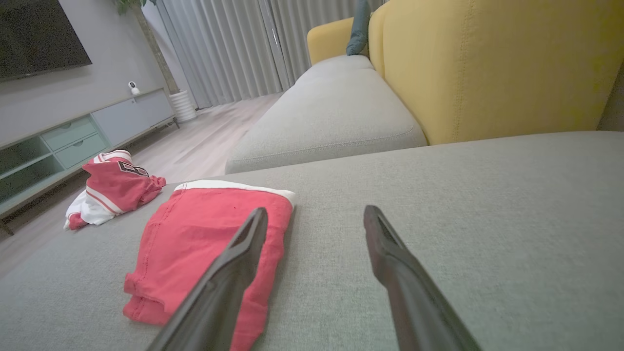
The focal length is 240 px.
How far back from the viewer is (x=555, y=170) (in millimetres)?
274

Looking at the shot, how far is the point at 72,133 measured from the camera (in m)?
1.85

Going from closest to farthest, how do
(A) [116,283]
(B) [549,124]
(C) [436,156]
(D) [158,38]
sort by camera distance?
(A) [116,283] → (C) [436,156] → (B) [549,124] → (D) [158,38]

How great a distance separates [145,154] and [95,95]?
2.822 ft

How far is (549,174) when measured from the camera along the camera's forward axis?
0.888ft

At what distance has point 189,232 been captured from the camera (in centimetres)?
24.2

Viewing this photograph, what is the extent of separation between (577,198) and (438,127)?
36.7 centimetres

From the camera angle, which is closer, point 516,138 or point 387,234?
point 387,234

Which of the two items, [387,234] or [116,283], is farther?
[116,283]

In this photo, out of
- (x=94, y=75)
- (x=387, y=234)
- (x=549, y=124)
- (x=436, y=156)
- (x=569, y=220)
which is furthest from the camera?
(x=94, y=75)

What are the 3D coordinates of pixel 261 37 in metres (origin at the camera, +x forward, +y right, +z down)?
(3.350, -0.717, -2.223)

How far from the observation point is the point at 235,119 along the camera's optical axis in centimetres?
273.9

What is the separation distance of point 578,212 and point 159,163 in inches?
91.82

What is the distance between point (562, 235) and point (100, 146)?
2.83m

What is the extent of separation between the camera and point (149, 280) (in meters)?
0.22

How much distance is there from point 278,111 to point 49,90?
2464 mm

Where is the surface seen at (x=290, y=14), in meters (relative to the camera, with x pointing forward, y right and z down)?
(3.163, -0.295, -2.422)

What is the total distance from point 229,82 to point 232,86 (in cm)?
7.3

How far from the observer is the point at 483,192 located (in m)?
0.27

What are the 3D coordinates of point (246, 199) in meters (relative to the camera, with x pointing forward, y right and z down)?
(0.280, -0.077, 0.005)

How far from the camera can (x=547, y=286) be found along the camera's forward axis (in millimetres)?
170

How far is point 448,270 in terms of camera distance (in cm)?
19.7

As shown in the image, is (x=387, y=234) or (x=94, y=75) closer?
(x=387, y=234)
